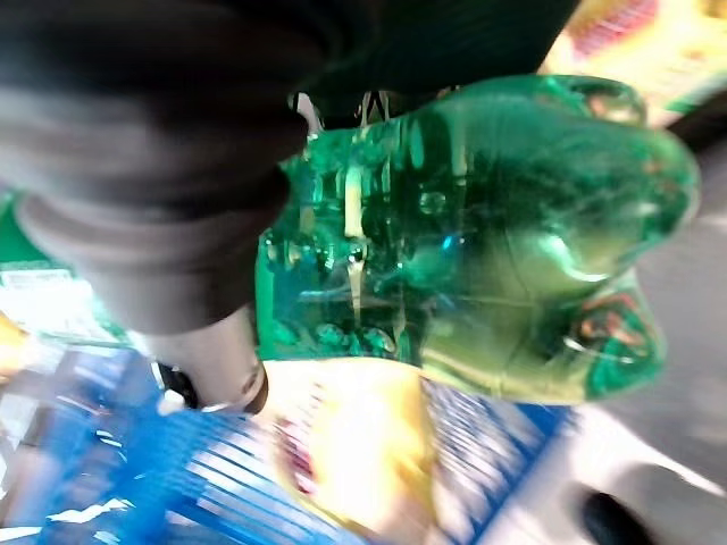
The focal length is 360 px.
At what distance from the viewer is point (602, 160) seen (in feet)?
0.285

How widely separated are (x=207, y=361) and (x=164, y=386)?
1.4 centimetres

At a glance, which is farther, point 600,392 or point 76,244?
point 600,392

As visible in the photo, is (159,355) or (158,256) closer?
(158,256)

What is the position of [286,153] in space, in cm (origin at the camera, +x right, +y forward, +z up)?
(-1.0, 6.2, 2.4)

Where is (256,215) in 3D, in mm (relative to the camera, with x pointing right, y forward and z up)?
(-16, 66, 14)

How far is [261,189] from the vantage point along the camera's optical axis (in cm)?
6.4

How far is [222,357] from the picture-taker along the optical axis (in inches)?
3.55

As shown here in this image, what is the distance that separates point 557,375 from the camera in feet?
0.337

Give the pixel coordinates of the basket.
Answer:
(170,476)

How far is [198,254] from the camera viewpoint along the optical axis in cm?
6.3

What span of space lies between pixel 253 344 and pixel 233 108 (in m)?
0.065

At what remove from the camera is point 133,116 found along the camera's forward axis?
0.044 meters

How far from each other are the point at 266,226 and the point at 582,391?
0.099 meters

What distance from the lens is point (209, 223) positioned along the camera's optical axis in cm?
6.0

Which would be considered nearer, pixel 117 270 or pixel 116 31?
pixel 116 31

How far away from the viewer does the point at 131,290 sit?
0.220ft
